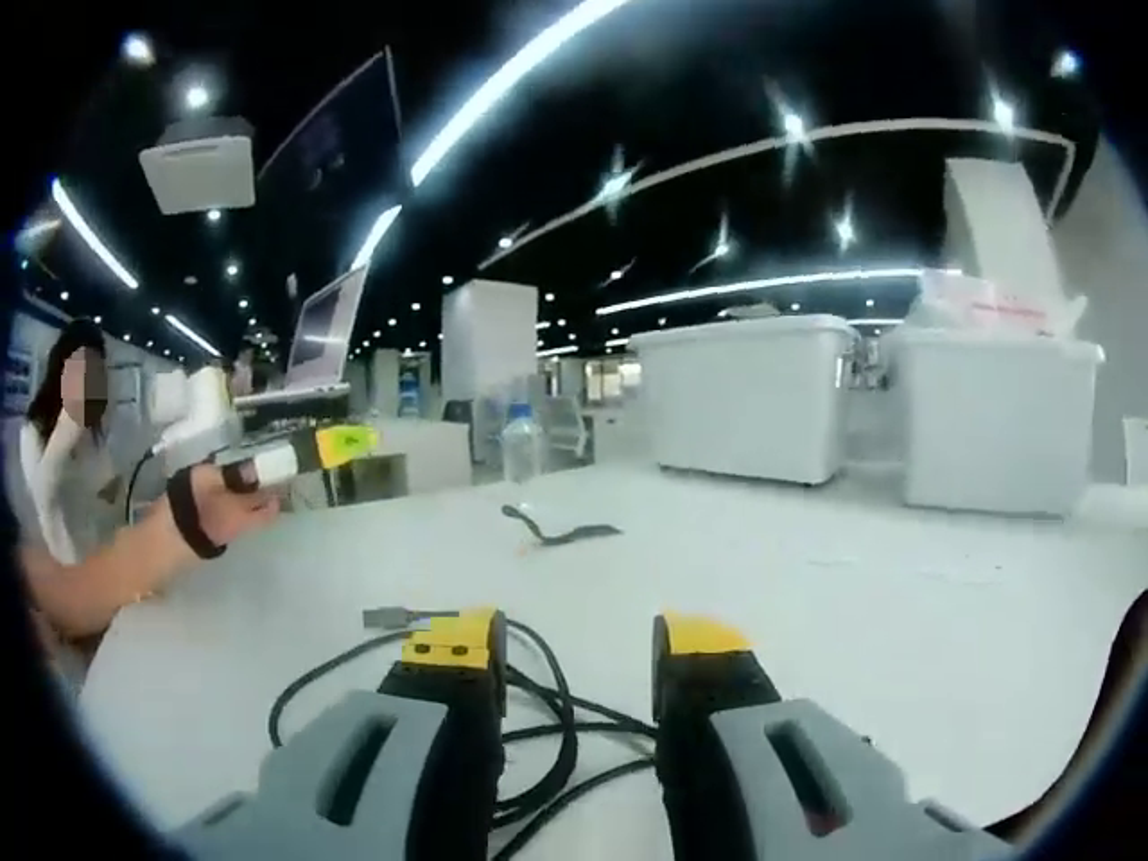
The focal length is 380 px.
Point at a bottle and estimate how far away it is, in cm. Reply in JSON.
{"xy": [524, 443], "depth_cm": 49.8}
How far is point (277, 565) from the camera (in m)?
0.256
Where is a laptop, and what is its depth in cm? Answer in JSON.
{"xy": [325, 327], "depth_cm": 61.5}
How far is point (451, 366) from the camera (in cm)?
496.9
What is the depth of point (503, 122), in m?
2.081
